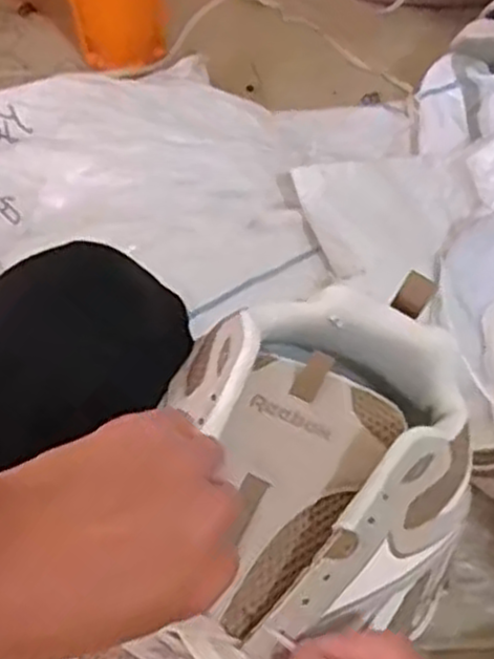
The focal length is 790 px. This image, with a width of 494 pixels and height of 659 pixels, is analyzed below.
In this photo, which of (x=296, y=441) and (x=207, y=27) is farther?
(x=207, y=27)

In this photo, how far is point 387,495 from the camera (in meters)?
0.316

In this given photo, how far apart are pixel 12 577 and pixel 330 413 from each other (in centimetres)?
16.5

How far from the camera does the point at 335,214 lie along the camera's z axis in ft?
2.523

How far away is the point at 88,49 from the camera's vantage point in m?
0.932

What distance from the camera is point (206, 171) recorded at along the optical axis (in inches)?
30.48

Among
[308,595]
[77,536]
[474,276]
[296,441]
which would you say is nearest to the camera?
[77,536]

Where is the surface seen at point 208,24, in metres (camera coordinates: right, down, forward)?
(-0.047, -0.380, 1.000)

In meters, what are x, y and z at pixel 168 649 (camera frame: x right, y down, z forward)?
(-0.030, 0.121, 0.301)

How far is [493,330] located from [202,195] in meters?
0.308

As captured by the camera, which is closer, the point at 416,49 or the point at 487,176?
the point at 487,176

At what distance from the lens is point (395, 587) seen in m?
0.337

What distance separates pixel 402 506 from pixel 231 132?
1.862ft

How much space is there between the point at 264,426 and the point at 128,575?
12.1cm

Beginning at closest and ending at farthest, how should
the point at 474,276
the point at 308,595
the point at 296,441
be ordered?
the point at 308,595, the point at 296,441, the point at 474,276

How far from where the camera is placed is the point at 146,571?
239 mm

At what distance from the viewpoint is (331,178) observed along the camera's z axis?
775 millimetres

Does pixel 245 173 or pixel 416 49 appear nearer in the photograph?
pixel 245 173

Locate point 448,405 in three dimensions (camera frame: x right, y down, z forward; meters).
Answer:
(0.097, 0.037, 0.376)

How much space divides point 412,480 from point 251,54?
0.799m

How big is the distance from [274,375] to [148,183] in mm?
445

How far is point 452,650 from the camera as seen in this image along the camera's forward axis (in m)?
0.661

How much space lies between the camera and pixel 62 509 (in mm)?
235
